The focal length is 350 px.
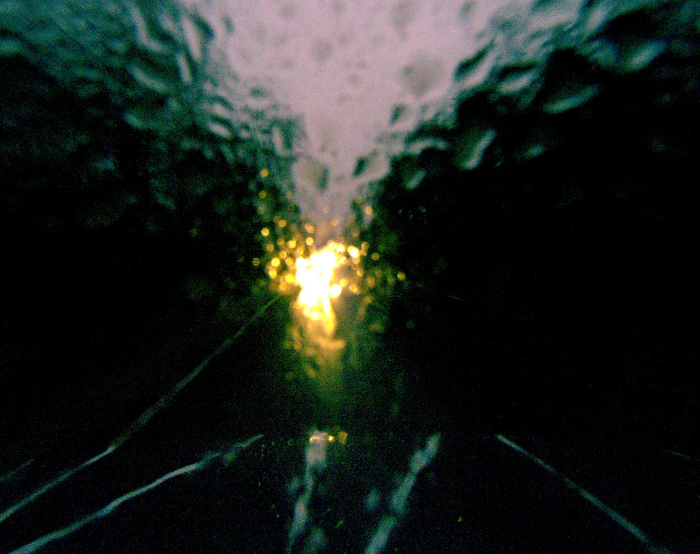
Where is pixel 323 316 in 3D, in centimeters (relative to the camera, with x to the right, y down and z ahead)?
(-72, 107, 940)

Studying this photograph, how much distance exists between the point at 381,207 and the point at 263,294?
188 feet

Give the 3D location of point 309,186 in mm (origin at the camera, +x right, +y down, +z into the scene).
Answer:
(-4255, -9476, 35947)

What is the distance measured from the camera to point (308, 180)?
35437mm

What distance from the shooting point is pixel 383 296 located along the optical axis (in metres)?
13.9

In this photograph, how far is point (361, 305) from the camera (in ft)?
37.7

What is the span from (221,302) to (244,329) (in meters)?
1.64

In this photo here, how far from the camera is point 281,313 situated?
10245mm

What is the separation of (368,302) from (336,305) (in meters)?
1.21

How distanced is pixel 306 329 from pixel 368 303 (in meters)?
4.11

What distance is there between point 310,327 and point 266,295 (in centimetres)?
802

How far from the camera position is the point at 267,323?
8.66 meters

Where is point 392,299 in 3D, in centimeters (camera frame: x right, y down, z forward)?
(160, 83, 1322)

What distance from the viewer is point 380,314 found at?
32.4 ft

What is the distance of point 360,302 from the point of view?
40.4 feet

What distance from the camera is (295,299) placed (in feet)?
44.6

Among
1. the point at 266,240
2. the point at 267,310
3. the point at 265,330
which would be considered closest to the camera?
the point at 265,330

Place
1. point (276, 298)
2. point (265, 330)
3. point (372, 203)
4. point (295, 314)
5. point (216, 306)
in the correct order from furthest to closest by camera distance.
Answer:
point (372, 203)
point (276, 298)
point (295, 314)
point (216, 306)
point (265, 330)

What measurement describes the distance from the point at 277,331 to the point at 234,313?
345 centimetres

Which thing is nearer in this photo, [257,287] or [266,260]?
[257,287]

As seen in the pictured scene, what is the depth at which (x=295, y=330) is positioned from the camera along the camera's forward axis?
7746 millimetres

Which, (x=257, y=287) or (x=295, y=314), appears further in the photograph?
(x=295, y=314)

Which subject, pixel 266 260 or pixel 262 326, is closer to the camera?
pixel 262 326
